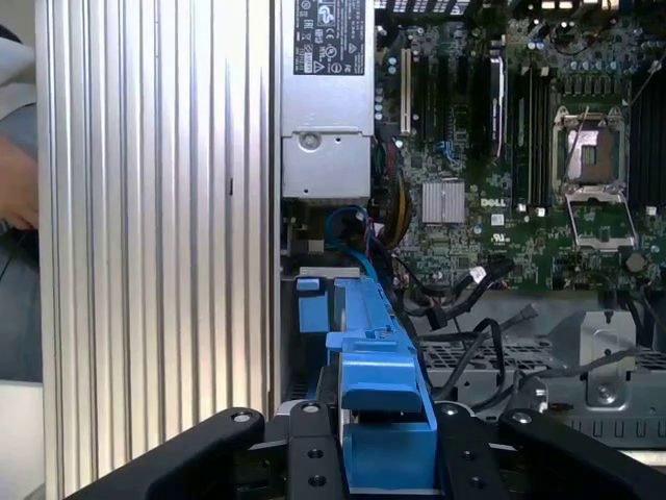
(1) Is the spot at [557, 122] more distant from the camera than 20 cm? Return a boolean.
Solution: true
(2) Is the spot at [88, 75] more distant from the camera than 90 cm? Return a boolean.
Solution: false
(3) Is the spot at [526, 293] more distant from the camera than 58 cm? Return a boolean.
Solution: false
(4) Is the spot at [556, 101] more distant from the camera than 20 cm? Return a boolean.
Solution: true
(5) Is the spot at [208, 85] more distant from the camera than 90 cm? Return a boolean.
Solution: false
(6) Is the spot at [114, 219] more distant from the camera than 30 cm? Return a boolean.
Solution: true
